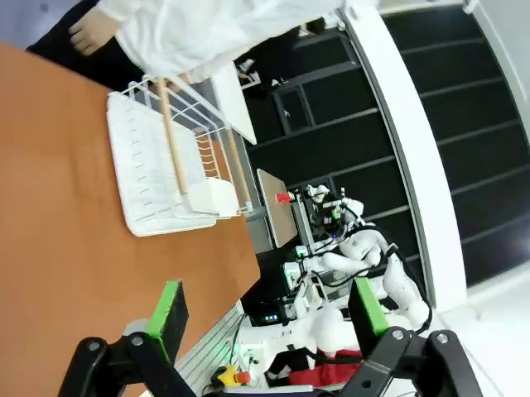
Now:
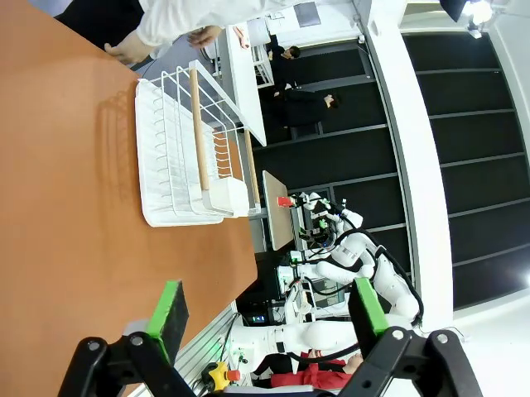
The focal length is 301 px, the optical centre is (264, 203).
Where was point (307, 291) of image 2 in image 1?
[317, 285]
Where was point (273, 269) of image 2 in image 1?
[279, 266]
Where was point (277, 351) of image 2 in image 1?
[287, 349]
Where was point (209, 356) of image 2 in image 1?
[218, 359]
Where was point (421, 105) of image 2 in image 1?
[410, 84]
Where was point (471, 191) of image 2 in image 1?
[470, 164]
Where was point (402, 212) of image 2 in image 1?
[404, 194]
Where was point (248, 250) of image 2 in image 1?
[247, 250]
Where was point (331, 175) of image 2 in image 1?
[329, 166]
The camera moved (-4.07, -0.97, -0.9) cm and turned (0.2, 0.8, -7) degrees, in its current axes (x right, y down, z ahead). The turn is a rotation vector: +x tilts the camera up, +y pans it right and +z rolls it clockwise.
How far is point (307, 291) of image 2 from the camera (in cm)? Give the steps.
Same point in image 1: (317, 285)
Lens distortion: small
With the camera's turn undone = (317, 285) rotated by (-0.2, -0.8, 7) degrees = (302, 292)
Parallax in x = 302 - 307 = -5 px, too small to triangulate
Depth by eye ≈ 270.5 cm
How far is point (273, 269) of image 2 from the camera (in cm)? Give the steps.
Same point in image 1: (279, 266)
Lens distortion: small
With the camera's turn undone = (279, 266) rotated by (-0.2, -0.8, 7) degrees = (267, 268)
Parallax in x = 267 - 273 = -6 px, too small to triangulate
Depth by eye ≈ 211.4 cm
